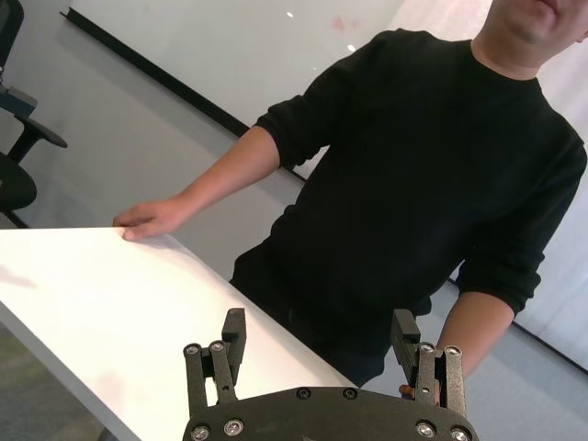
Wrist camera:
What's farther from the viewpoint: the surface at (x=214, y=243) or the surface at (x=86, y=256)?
Comparing the surface at (x=214, y=243) with the surface at (x=86, y=256), the object at greater depth is the surface at (x=214, y=243).
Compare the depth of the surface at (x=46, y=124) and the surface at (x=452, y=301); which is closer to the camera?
In the comparison between the surface at (x=46, y=124) and the surface at (x=452, y=301), the closer to the camera is the surface at (x=452, y=301).
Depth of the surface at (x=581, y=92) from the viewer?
From the look of it, the surface at (x=581, y=92) is 1.09 m from the camera.
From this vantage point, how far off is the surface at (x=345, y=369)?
The range from the camera to the surface at (x=345, y=369) is 0.75 m.
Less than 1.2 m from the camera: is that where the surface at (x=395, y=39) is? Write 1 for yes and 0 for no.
1
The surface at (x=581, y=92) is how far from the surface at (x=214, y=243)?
Straight-line distance, the surface at (x=214, y=243) to the surface at (x=581, y=92): 1.36 m.
